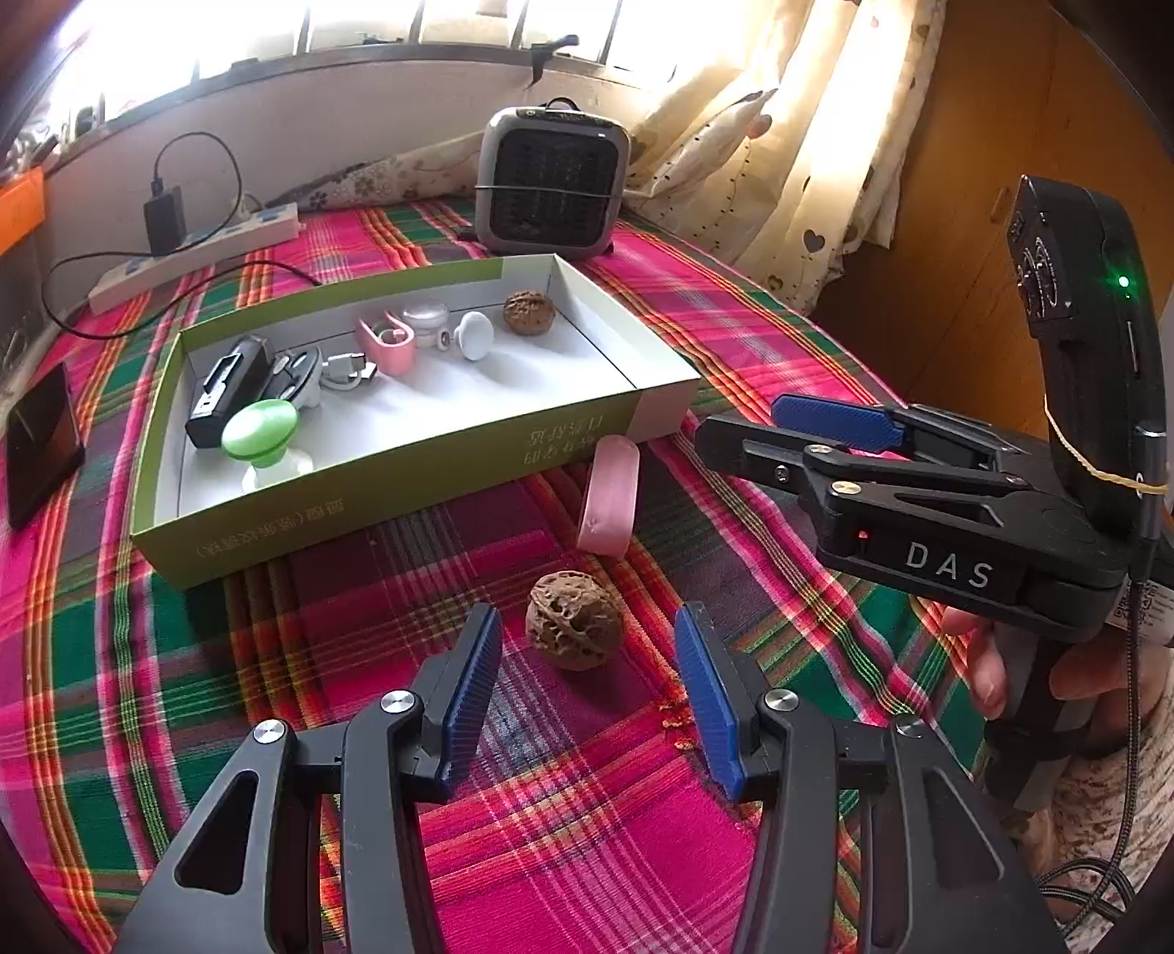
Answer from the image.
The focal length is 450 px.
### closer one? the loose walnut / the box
The loose walnut

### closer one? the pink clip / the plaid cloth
The plaid cloth

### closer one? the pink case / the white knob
The pink case

